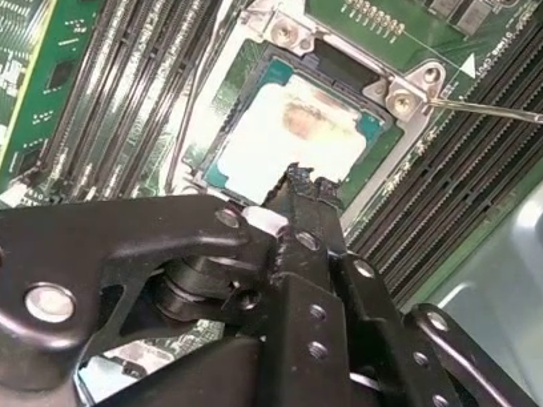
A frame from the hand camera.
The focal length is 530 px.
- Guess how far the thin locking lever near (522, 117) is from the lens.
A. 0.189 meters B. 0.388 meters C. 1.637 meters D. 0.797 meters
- A.
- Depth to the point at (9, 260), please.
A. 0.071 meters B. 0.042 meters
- A.
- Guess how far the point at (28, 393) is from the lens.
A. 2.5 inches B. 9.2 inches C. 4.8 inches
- A.
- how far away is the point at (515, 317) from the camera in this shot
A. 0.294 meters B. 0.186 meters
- B.
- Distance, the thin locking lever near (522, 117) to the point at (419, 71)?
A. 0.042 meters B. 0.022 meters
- A.
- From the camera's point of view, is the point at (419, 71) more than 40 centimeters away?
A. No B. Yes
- A.
